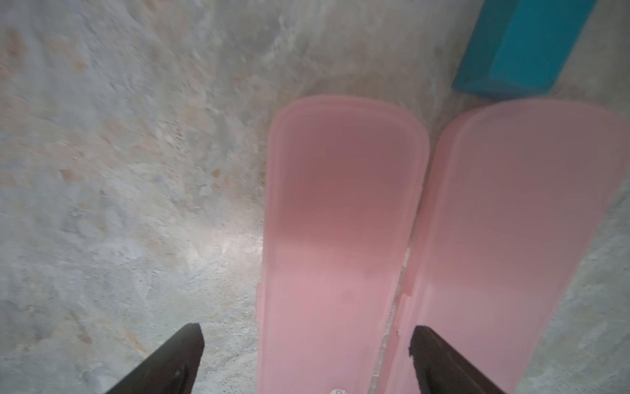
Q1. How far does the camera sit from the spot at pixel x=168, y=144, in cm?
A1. Along the camera's viewing axis, the spot at pixel x=168, y=144 is 12.3 cm out.

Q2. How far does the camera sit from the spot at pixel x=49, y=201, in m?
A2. The spot at pixel x=49, y=201 appears at a camera distance of 0.139 m.

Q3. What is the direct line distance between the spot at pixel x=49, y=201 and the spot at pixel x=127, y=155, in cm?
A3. A straight line from the spot at pixel x=49, y=201 to the spot at pixel x=127, y=155 would be 6.5 cm long.

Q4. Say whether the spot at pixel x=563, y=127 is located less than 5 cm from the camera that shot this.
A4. No.

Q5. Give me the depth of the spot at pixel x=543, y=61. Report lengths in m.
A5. The camera is separated from the spot at pixel x=543, y=61 by 0.080 m.

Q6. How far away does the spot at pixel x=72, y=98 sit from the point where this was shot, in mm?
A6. Relative to the camera, the spot at pixel x=72, y=98 sits at a depth of 120 mm.

